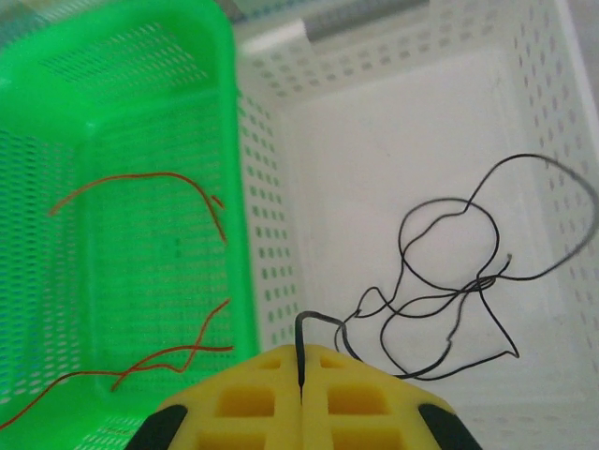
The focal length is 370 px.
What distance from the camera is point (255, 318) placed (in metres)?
0.24

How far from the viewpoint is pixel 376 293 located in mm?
296

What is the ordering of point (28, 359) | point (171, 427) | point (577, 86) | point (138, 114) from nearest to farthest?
point (171, 427), point (577, 86), point (28, 359), point (138, 114)

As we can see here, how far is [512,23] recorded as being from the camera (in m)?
0.25

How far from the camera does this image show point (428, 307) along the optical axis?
0.28m

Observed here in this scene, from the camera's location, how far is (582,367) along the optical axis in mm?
248

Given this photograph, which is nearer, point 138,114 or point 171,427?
point 171,427

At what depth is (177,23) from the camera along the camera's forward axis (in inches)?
11.05

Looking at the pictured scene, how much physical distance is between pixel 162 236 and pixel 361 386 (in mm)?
328

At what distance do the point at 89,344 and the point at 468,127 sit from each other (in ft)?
1.35

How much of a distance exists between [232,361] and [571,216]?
11.04 inches

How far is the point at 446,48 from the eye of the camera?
0.28 metres

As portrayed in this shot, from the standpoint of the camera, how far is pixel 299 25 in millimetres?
248

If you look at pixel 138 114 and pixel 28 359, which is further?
pixel 138 114

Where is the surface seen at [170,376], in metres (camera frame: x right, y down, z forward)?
(-0.119, 0.144, 0.350)

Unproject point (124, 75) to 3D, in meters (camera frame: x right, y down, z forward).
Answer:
(-0.162, -0.143, 0.345)

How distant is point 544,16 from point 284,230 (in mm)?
218

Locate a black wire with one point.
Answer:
[299, 352]
